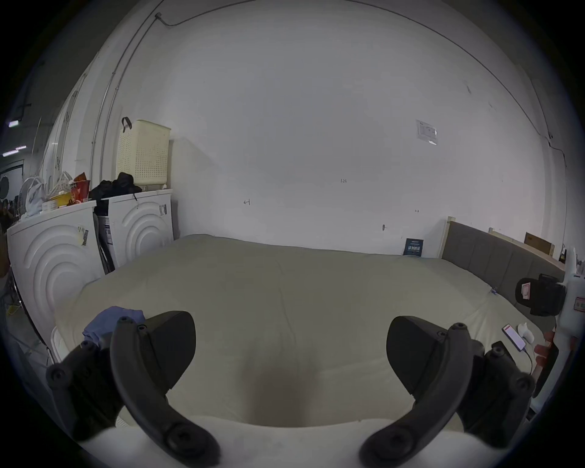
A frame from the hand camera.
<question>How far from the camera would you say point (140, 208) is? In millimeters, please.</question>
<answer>About 787 mm.</answer>
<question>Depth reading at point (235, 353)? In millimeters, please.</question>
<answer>About 334 mm.</answer>
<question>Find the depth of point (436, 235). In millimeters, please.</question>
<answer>About 1109 mm.</answer>
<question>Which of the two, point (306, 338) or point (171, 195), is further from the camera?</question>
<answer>Point (171, 195).</answer>
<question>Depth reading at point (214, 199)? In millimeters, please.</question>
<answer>About 1181 mm.</answer>
